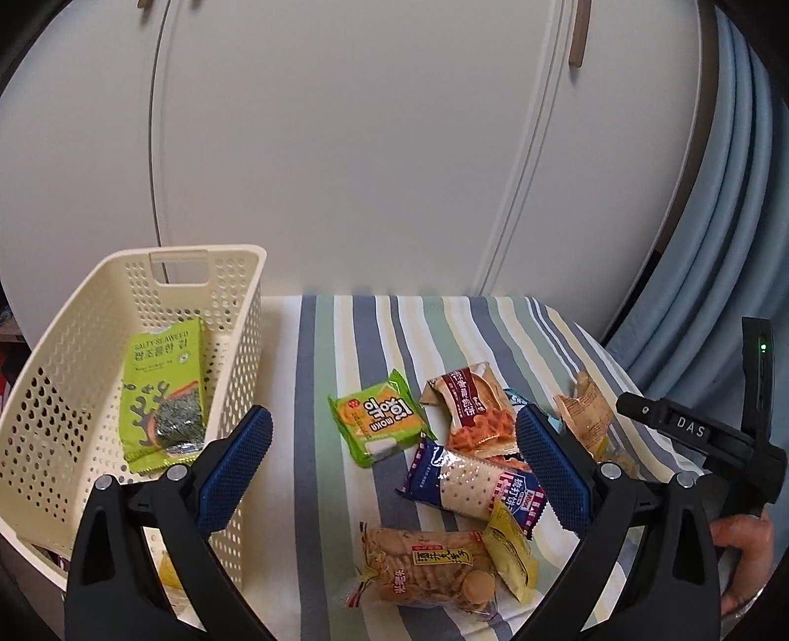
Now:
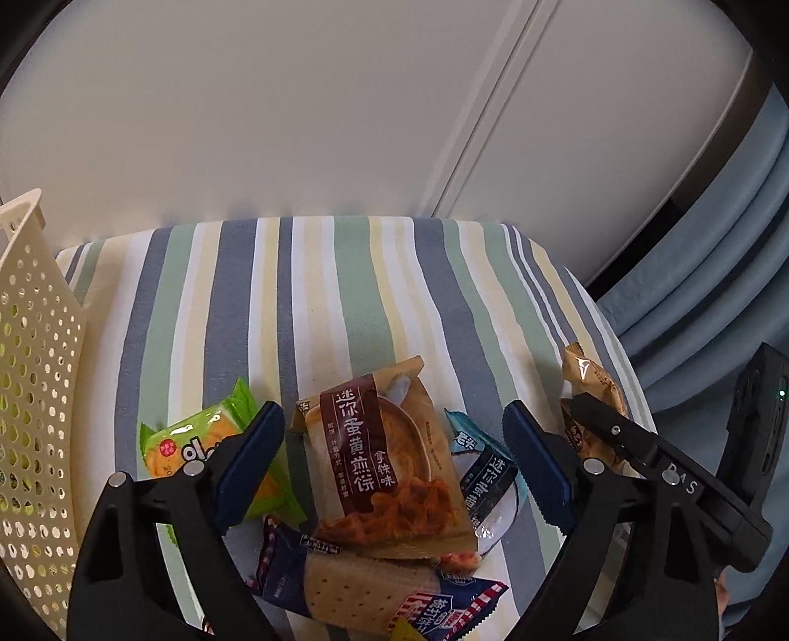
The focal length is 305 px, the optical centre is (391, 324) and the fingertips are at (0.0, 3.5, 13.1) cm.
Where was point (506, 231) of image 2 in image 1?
[528, 301]
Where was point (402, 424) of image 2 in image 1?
[484, 385]
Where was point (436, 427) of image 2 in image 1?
[500, 390]
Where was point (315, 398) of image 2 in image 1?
[438, 377]
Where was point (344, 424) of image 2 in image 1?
[457, 383]
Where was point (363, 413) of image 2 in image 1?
[465, 379]
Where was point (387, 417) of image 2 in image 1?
[476, 382]
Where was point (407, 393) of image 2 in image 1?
[484, 371]
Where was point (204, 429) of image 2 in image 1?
[377, 393]
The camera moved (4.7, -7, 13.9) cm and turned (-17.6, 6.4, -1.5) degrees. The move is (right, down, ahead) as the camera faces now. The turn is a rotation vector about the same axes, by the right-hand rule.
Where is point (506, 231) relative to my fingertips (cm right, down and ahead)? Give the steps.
In image 1: (528, 301)
Lens distortion: too large to triangulate
Depth ≈ 31.5 cm
Right of the camera ≈ 13.0 cm
Down from the camera ≈ -10.4 cm
Offset = (right, down, depth) - fingertips = (13.0, -10.4, 31.5) - (0.0, 3.5, 13.1) = (13.0, -13.9, 18.4) cm
Would the fingertips close on that exact spot? no
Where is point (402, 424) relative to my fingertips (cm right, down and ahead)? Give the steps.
In image 1: (484, 385)
Lens distortion: small
Without the rotation = (484, 385) rotated by (17.6, -6.4, 1.5) degrees = (446, 292)
Disparity in y = 292 - 424 = -132 px
Pixels from centre = 292 - 324 = -32 px
Depth = (focal length * move down - pixels from centre * move ahead) / disparity = (305 * (-7) - (-32) * 13.9) / (-132) = (-2135 - (-444.8)) / (-132) = -1690.2 / (-132) = 12.8 cm
Right of the camera ≈ 0.5 cm
Down from the camera ≈ 4.4 cm
Offset = (right, down, depth) - fingertips = (0.5, 4.4, 12.8) - (0.0, 3.5, 13.1) = (0.5, 0.9, -0.3) cm
Would the fingertips close on that exact spot? yes
